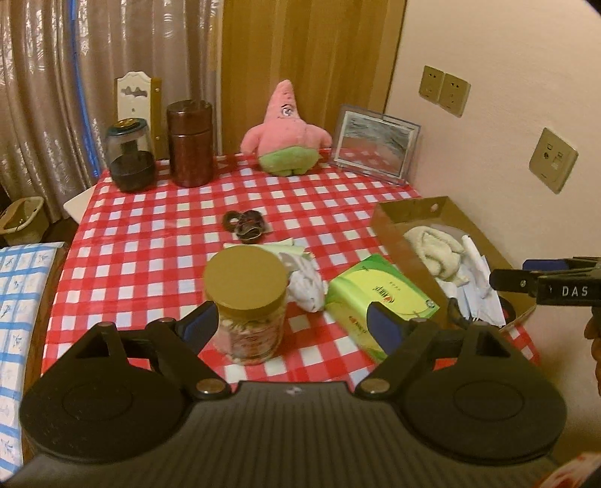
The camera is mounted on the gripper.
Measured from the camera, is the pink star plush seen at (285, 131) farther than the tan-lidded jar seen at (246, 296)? Yes.
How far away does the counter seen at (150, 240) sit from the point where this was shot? 493 mm.
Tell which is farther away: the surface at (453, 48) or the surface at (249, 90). The surface at (249, 90).
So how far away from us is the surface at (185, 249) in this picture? 491 mm.
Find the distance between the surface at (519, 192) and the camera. 402 mm.
